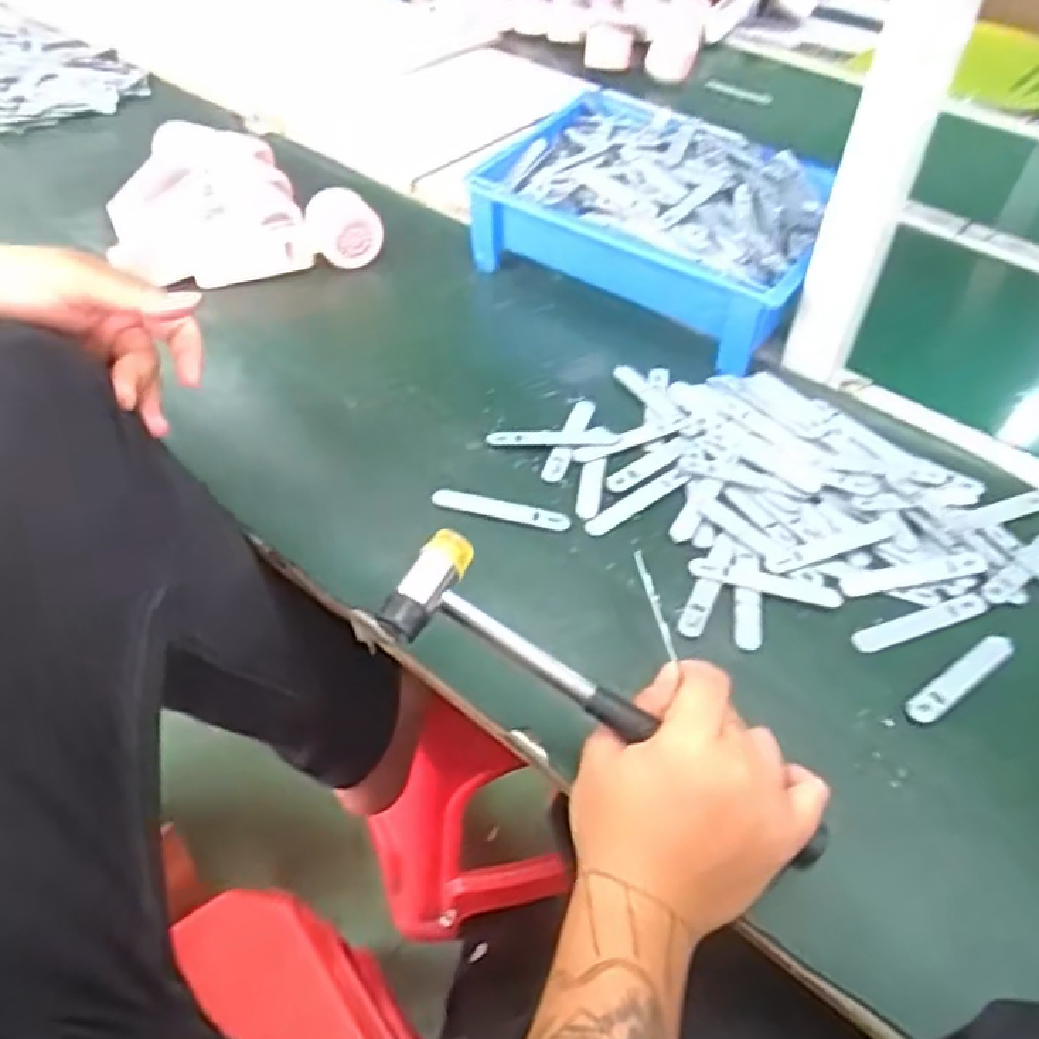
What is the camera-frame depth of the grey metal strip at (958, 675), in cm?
50.3
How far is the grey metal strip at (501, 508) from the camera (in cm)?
58.4
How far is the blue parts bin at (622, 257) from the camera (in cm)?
76.2
